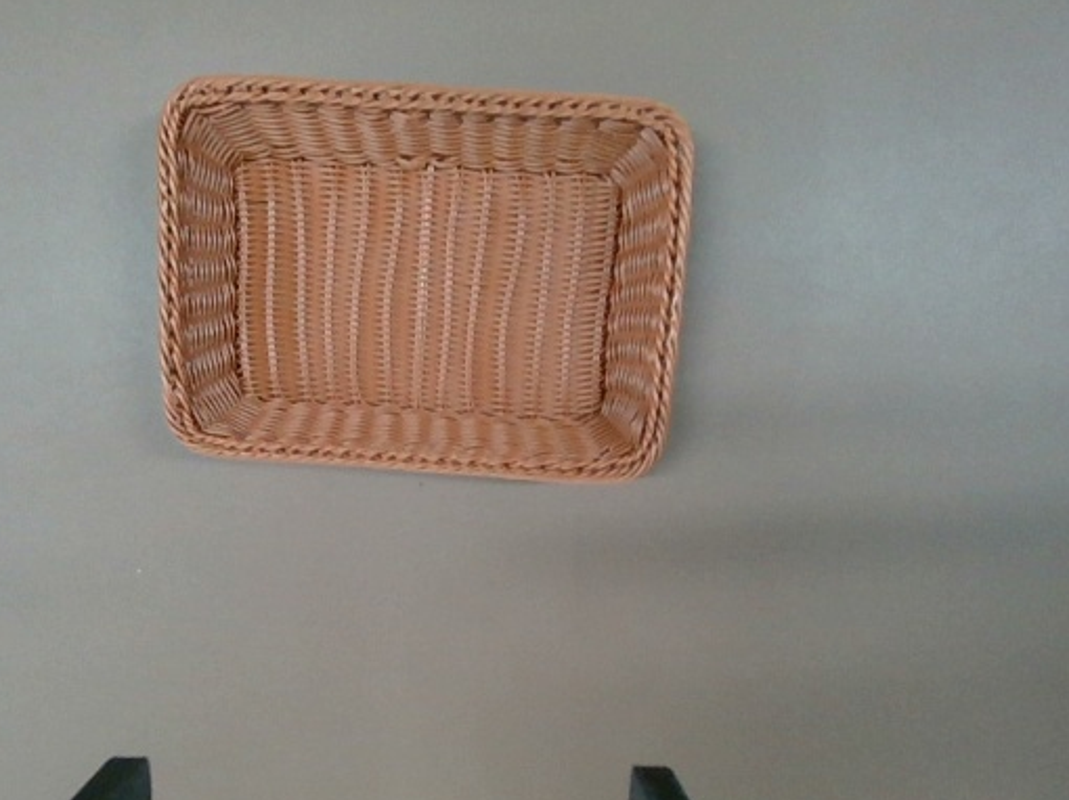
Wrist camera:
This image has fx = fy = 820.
In reality, the brown basket is 13.5 in wide.
